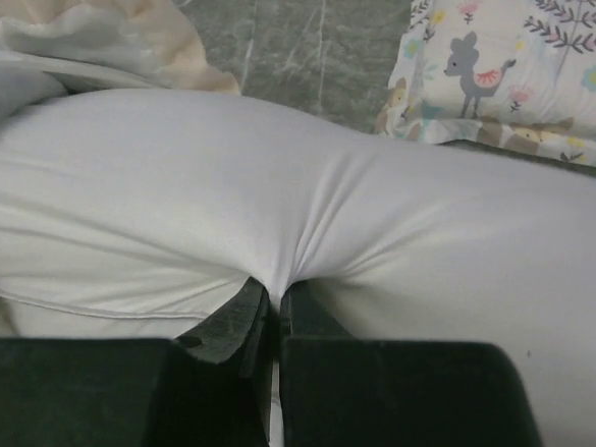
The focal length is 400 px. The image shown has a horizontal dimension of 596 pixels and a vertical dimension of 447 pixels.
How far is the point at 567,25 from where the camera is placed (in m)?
0.399

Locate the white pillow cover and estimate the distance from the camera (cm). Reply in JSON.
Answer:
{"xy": [298, 200], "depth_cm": 15.2}

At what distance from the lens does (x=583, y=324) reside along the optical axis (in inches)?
5.72

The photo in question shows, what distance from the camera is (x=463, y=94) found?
0.430 m

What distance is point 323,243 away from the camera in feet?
0.473

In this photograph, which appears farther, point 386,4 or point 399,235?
point 386,4

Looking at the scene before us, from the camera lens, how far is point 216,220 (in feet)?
0.500

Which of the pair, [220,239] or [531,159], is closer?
[220,239]

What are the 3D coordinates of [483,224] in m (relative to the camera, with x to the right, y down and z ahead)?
(0.072, 0.000, 0.156)

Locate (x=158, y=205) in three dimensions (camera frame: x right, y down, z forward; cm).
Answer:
(-5.7, -0.7, 16.1)

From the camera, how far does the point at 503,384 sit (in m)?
0.032

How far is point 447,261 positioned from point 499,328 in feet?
0.100

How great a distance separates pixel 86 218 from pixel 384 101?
429 millimetres

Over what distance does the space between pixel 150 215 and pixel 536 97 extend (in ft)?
1.363

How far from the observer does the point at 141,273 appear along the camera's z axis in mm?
169

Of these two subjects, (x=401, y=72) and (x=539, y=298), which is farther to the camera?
(x=401, y=72)

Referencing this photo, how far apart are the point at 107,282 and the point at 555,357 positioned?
181 millimetres

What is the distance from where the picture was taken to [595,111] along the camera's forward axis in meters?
0.400
